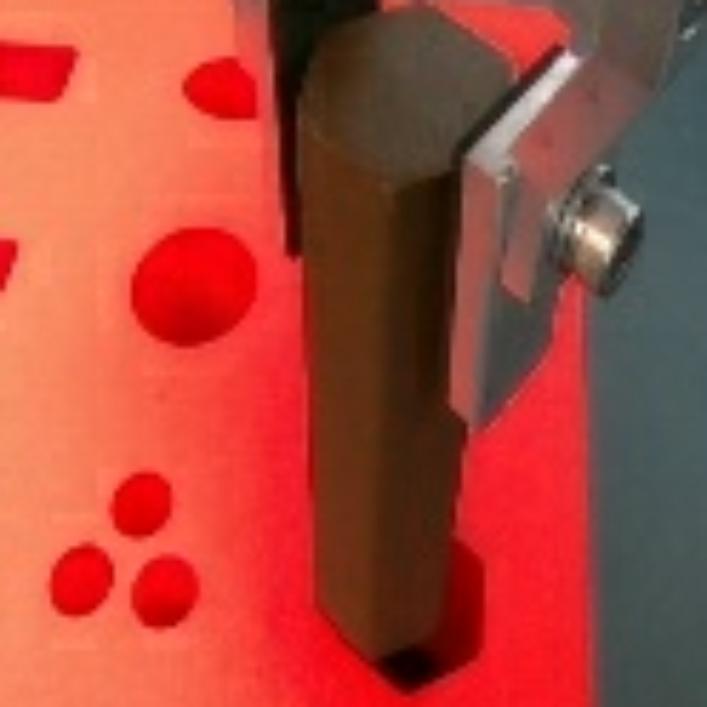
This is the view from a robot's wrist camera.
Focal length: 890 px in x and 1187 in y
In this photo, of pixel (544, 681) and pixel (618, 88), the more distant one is pixel (544, 681).
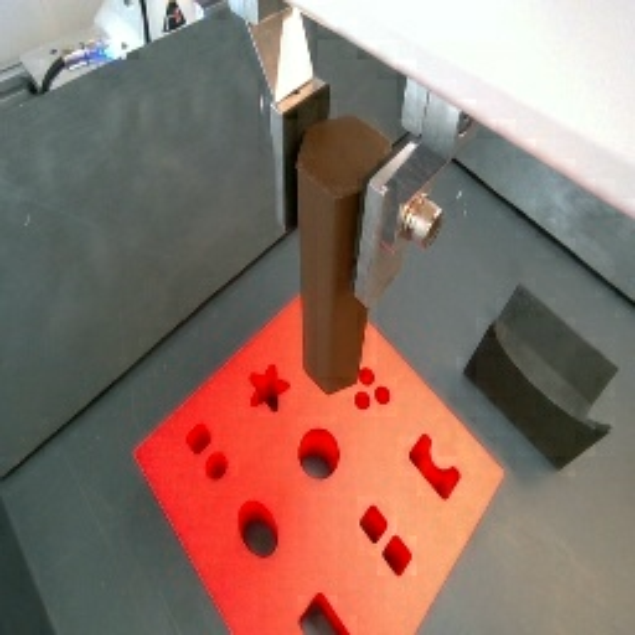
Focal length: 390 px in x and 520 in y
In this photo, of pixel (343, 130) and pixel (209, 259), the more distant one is pixel (209, 259).
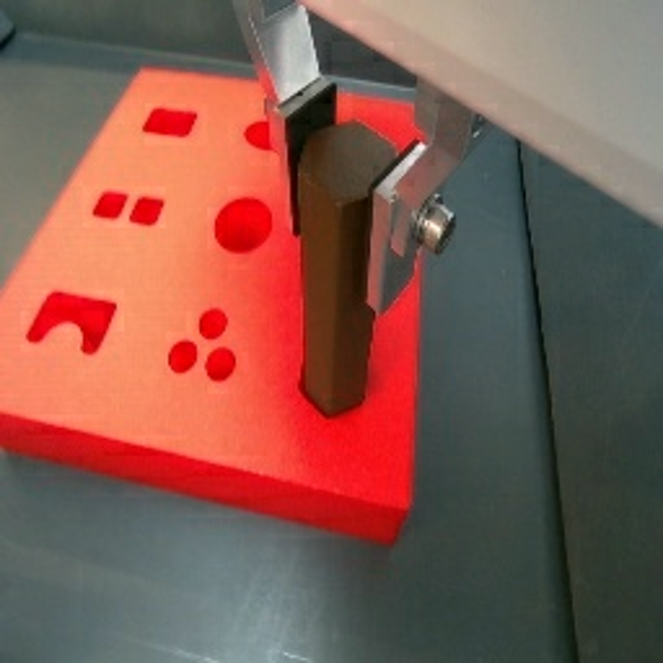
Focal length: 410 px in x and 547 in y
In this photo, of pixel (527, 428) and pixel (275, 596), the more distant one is pixel (527, 428).
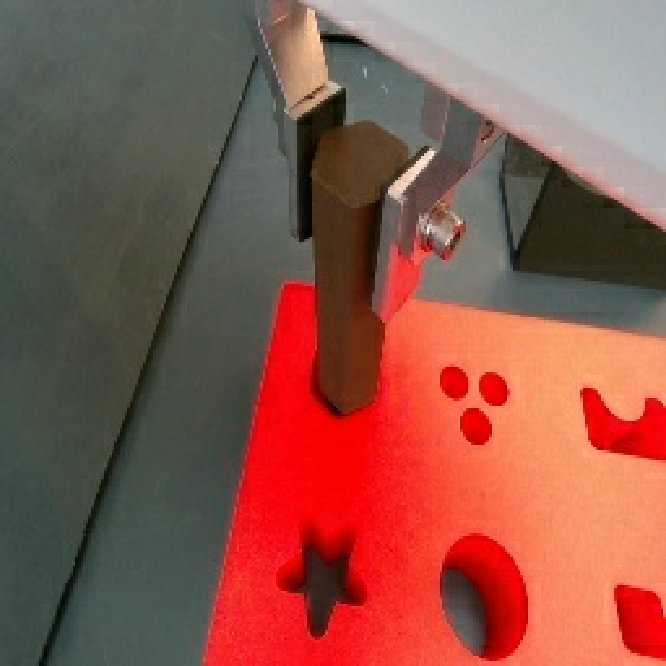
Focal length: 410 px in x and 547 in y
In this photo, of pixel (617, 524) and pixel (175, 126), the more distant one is pixel (175, 126).
